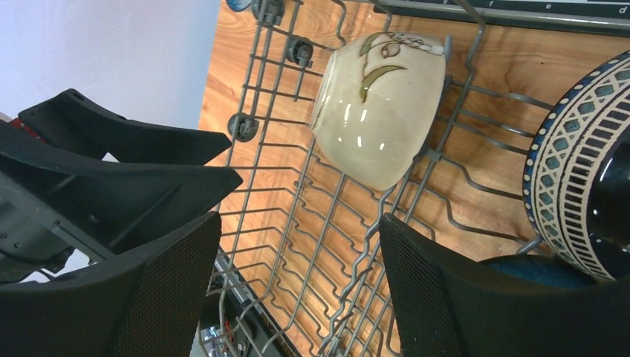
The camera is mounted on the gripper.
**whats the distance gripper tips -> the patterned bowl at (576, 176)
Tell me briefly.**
0.113 meters from the fingertips.

